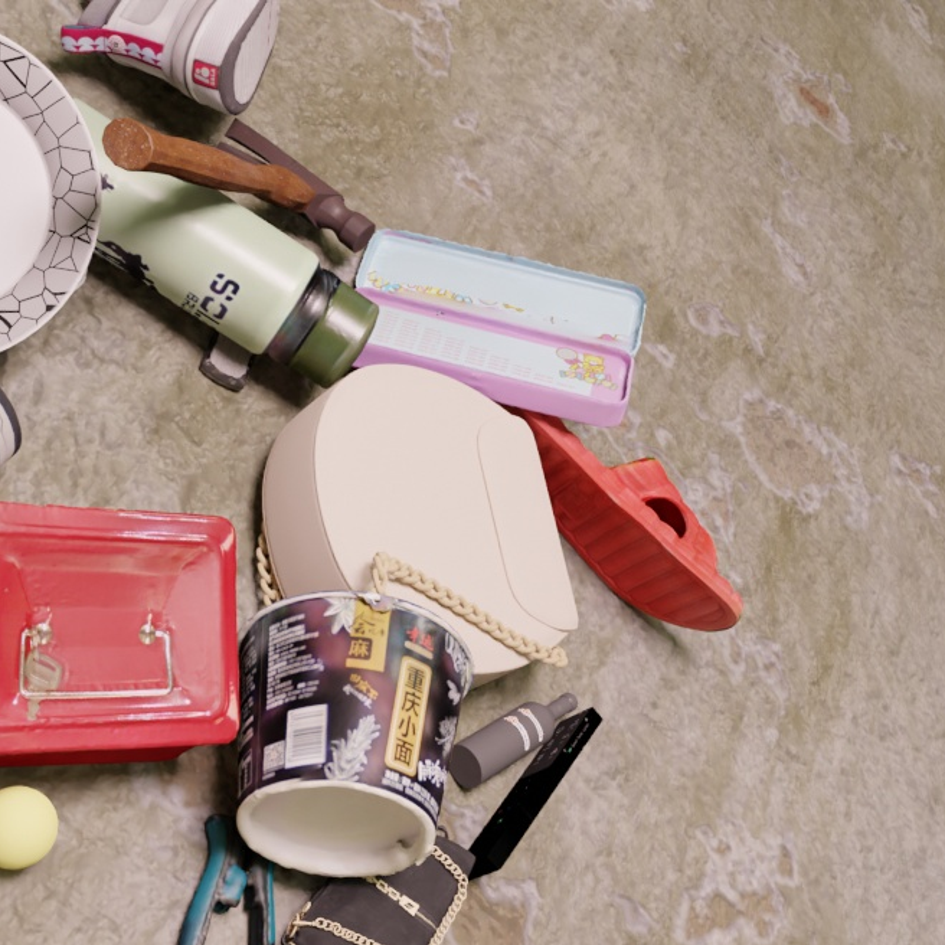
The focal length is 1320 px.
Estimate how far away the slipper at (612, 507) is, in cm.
96.7
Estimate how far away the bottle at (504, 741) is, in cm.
87.0
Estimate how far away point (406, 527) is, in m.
0.80
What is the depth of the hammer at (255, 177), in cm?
81.6
